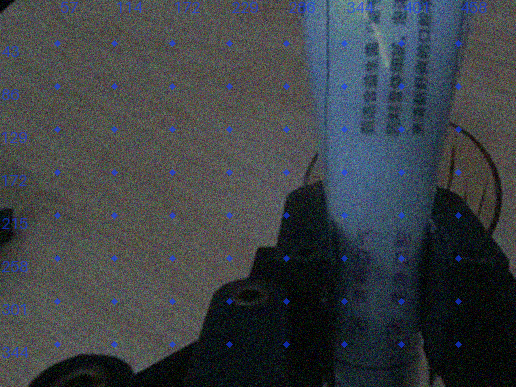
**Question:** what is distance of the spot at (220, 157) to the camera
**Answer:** About 34.6 centimetres

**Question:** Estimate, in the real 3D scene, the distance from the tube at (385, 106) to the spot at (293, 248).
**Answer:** About 2.8 centimetres

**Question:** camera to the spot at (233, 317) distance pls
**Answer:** About 6.7 centimetres

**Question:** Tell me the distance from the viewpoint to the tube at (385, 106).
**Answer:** About 7.4 centimetres

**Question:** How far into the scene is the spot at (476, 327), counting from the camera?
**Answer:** About 7.3 centimetres

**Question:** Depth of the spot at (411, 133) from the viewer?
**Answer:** About 7.5 centimetres

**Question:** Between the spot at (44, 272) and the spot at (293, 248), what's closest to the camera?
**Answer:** The spot at (293, 248)

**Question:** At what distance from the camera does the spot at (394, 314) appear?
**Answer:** About 8.5 centimetres

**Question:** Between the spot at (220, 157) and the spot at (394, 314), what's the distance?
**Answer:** About 27.0 centimetres

